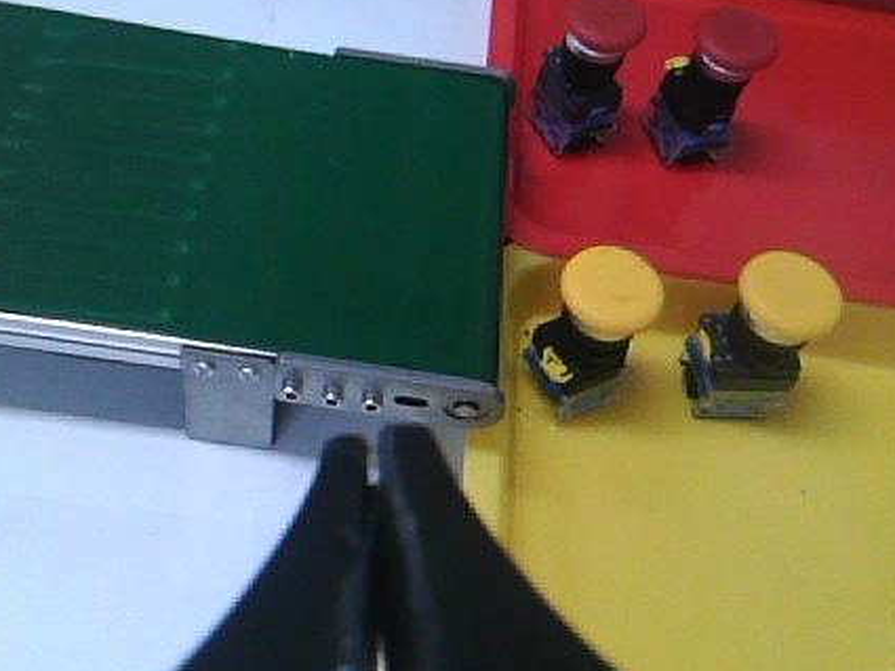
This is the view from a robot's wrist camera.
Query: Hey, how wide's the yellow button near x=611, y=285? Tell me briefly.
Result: Around 1.5 inches, I'd say.
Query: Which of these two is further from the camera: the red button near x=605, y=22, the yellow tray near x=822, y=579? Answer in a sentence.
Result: That would be the red button.
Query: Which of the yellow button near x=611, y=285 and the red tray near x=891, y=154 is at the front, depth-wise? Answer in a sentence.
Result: The yellow button is in front.
